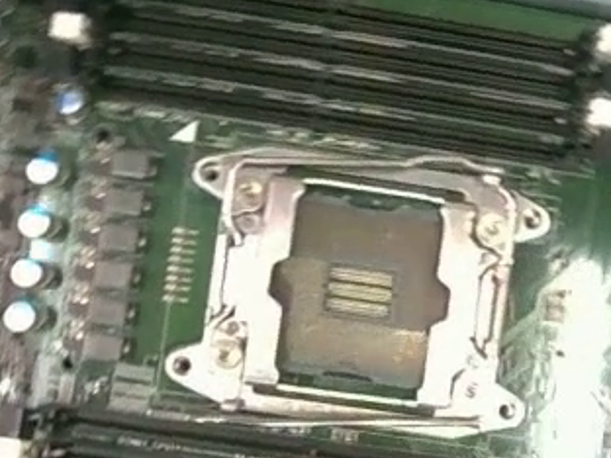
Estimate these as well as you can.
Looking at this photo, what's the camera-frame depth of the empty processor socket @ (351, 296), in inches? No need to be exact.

Approximately 9 in.

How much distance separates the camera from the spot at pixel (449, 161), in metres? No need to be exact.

Approximately 0.22 m.

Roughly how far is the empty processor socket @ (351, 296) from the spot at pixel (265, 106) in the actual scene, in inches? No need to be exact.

Approximately 2 in.

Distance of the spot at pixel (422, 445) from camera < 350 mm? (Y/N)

Y.

